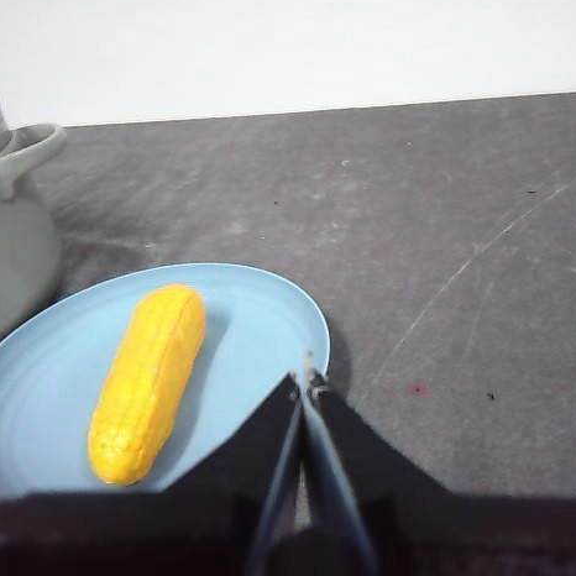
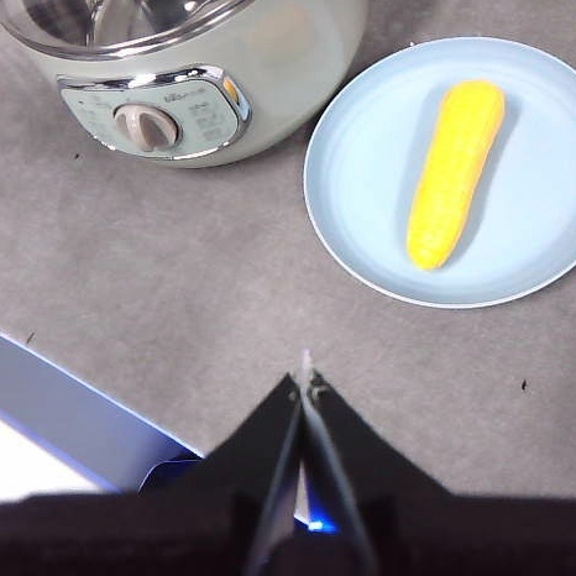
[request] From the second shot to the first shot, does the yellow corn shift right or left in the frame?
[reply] left
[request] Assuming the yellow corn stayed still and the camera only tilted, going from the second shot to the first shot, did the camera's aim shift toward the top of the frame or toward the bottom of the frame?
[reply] toward the top of the frame
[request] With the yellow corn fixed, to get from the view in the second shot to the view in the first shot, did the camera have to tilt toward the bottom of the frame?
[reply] no
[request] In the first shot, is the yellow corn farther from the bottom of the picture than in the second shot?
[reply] no
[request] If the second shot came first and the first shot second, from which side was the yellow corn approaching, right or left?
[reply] right
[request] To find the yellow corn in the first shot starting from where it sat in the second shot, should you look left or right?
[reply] left
